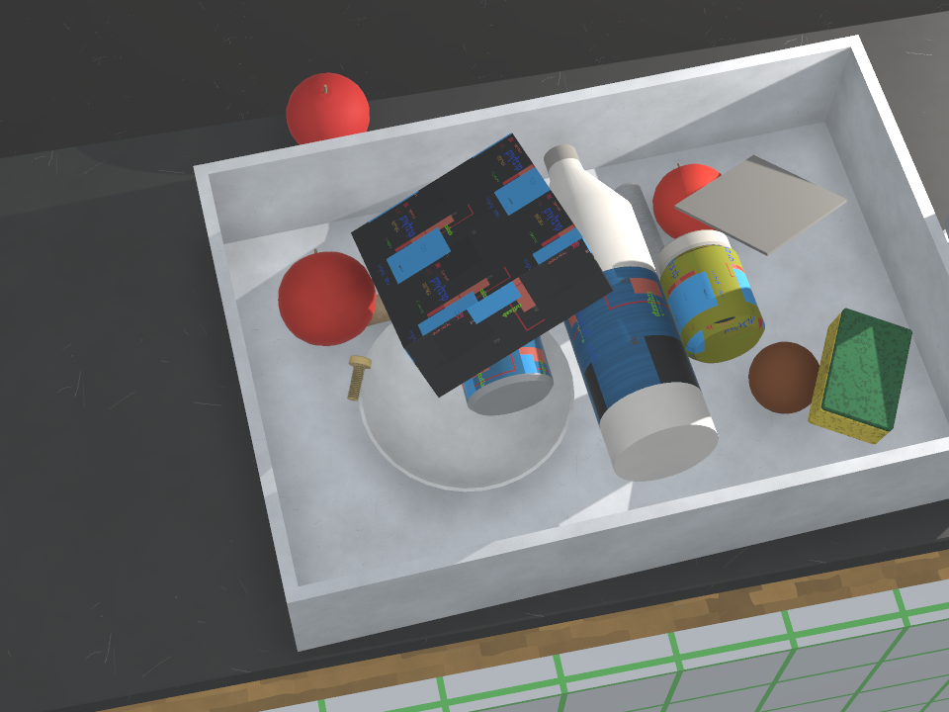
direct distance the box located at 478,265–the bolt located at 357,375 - 18 cm
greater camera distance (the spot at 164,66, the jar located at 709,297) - The spot at 164,66
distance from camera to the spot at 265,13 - 200 cm
